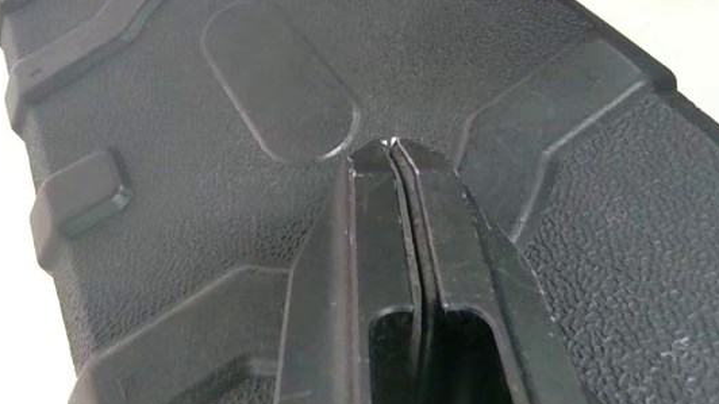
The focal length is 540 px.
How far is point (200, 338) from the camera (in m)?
0.10
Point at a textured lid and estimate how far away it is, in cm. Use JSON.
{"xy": [253, 62], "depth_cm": 14.4}
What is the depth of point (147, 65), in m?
0.15
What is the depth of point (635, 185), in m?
0.10
